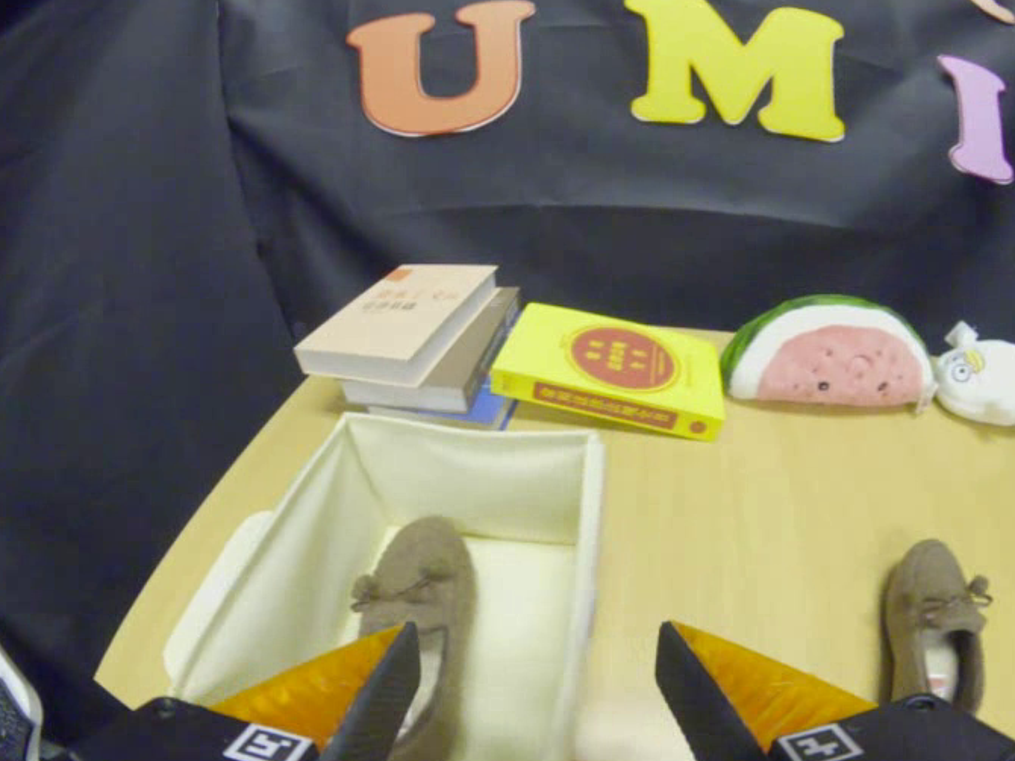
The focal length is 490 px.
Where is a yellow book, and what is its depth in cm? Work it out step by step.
Position in the image: (590, 364)
Opposite edges: (503, 344), (722, 395)
Size in pixels = √((722 − 503)² + (395 − 344)²) = 225 px
Physical size ≈ 26.4 cm
Depth = focal length × physical size / size in pixels = 490 × 26.4 / 225 = 57.5 cm
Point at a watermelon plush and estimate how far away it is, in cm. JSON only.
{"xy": [824, 352], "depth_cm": 52.3}
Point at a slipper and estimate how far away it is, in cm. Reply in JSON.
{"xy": [421, 587], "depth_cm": 29.1}
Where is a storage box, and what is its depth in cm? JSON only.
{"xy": [509, 481], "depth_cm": 32.6}
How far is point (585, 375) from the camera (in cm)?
53.7
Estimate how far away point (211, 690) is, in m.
0.161
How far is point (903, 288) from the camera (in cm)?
73.8
